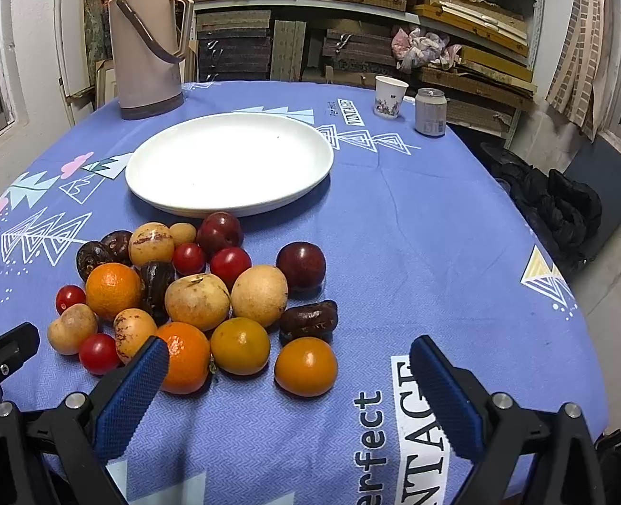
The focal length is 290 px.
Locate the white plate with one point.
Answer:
(317, 168)

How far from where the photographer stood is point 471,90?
3.914 feet

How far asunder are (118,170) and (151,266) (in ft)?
0.899

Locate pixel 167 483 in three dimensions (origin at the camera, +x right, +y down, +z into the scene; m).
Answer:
(-0.081, 0.137, 0.117)

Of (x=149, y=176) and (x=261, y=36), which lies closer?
(x=149, y=176)

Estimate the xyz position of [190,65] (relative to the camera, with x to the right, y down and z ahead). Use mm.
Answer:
(-602, -986, 1206)

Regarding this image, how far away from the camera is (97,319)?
0.187 m

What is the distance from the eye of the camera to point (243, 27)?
1.149 meters

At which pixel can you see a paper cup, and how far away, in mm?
[389, 97], 544 mm

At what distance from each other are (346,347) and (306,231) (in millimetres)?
127

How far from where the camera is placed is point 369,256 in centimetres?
27.4

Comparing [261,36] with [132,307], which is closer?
[132,307]

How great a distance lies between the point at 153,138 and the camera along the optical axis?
1.160 ft

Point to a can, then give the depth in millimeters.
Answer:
[431, 113], 493 millimeters

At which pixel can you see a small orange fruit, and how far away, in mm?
(306, 366), 161 mm

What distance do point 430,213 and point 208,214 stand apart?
25.3cm

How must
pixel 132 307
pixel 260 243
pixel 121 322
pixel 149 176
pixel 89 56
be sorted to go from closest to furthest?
pixel 121 322
pixel 132 307
pixel 260 243
pixel 149 176
pixel 89 56

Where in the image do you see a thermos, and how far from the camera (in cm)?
(147, 39), 39.7 cm

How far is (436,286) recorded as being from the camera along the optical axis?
255 millimetres

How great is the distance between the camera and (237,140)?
0.411 meters

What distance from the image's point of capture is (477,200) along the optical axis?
372mm

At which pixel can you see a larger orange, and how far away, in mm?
(184, 357), 148 mm
